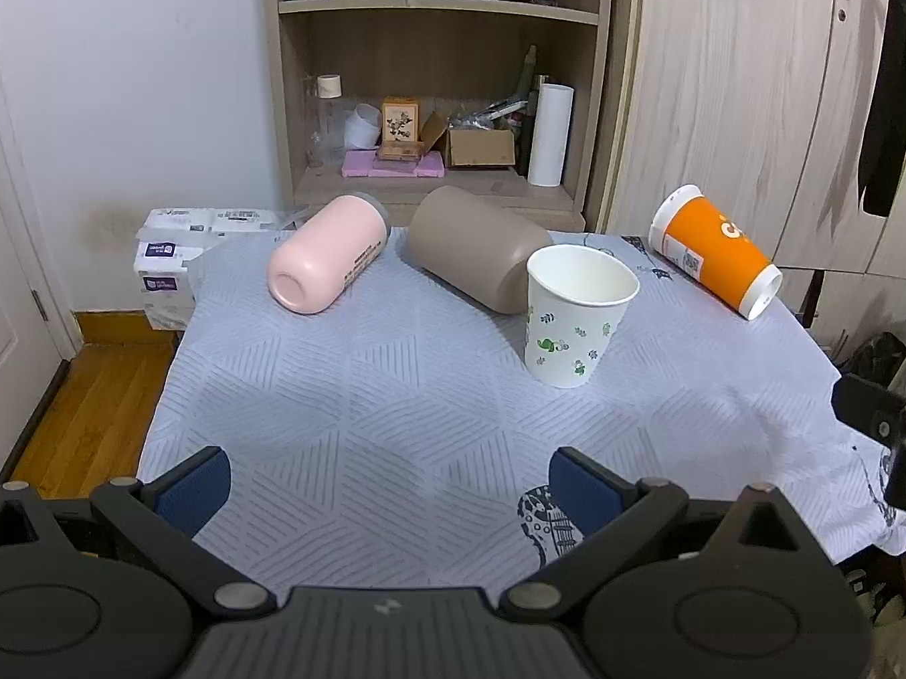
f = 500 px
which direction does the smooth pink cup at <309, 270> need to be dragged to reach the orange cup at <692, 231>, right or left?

Right

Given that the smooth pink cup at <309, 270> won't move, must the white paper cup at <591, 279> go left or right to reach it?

Left

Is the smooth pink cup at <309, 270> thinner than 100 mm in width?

Yes

